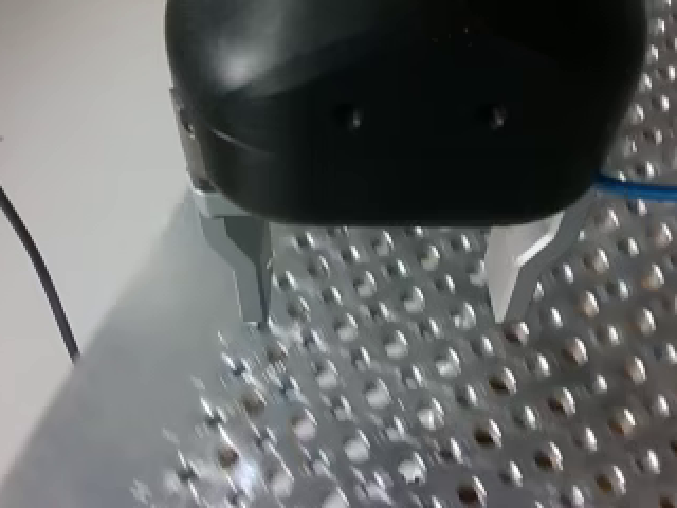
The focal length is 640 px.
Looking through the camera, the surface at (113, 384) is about 241 mm away.
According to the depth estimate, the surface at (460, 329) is 240 mm from the camera.
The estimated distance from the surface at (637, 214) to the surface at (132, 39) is 268 mm.
